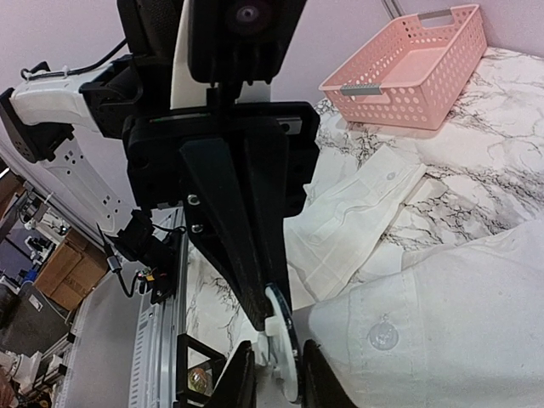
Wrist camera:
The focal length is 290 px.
**Which object, the pink basket at pixel (408,106) or the brooch at pixel (279,340), has more distance to the camera?**
The pink basket

**Which object, the spot at pixel (434,246) or the spot at pixel (338,269), has more distance to the camera?**
The spot at pixel (338,269)

**Which object, the spot at pixel (155,246) or the spot at pixel (418,225), has more distance to the camera?**
The spot at pixel (155,246)

